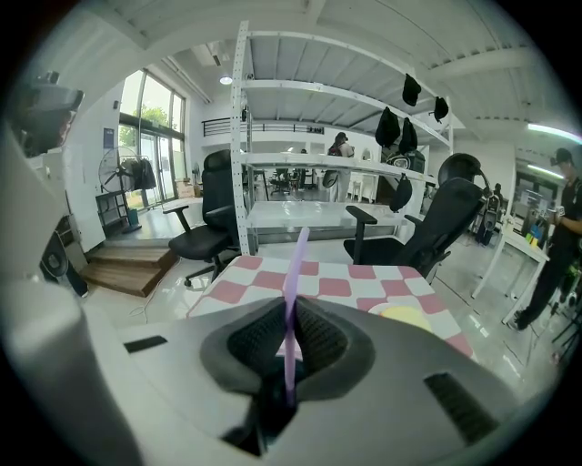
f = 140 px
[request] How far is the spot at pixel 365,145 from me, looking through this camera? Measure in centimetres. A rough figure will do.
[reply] 326 cm
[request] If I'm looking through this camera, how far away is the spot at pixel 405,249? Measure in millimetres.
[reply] 492 mm
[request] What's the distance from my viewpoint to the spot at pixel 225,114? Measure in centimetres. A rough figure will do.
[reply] 472 cm
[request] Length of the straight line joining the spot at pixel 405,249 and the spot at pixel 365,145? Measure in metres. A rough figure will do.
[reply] 4.07 m
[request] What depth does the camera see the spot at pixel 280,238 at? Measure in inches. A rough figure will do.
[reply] 61 in
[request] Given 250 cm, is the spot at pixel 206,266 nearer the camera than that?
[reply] yep
